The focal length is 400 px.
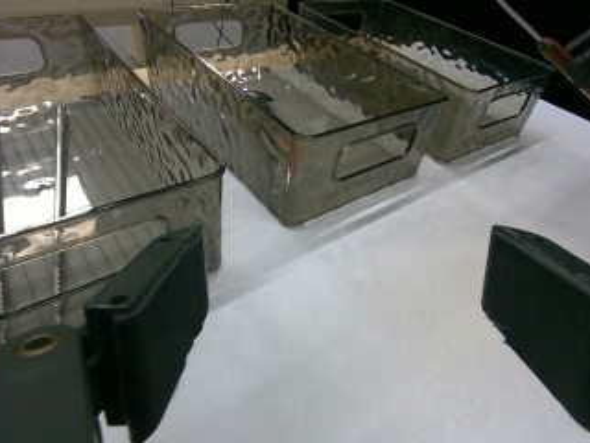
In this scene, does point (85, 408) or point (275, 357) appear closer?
point (85, 408)

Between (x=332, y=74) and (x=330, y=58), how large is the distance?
0.016m

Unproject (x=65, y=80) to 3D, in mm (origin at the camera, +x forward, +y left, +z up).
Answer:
(376, 212, 131)

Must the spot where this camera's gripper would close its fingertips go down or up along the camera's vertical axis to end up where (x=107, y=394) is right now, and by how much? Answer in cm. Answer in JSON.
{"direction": "down", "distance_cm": 2.2}

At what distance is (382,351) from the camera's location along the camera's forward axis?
0.224 metres

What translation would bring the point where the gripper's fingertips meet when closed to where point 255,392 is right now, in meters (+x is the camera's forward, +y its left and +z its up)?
(0.088, 0.035, -0.079)

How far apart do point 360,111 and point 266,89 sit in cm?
12.2

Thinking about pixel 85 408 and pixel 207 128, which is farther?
pixel 207 128

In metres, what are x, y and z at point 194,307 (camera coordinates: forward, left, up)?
(0.088, 0.022, -0.019)

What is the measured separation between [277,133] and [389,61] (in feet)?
0.643

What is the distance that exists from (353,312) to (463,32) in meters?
0.405

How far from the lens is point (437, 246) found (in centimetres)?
29.4

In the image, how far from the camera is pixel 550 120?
49.0 centimetres

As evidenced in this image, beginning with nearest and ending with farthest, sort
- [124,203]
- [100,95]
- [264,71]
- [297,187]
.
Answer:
[124,203] → [297,187] → [100,95] → [264,71]

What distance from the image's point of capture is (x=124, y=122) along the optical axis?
1.113ft

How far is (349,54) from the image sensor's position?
1.262 feet

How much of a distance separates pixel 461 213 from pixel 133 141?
28.1 centimetres

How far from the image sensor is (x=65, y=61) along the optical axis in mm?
367

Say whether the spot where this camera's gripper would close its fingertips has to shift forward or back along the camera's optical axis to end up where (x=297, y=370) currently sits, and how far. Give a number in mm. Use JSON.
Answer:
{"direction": "forward", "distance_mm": 99}

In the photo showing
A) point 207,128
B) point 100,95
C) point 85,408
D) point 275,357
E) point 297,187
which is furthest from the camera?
point 100,95

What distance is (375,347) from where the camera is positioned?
0.225 meters

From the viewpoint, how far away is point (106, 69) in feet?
1.087

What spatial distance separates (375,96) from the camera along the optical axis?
0.375 metres

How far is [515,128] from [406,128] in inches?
7.82

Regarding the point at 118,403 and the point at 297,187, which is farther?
the point at 297,187

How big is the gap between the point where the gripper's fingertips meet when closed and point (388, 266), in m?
0.171

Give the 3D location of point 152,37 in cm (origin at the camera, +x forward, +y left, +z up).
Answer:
(37.5, 13.2, 17.0)
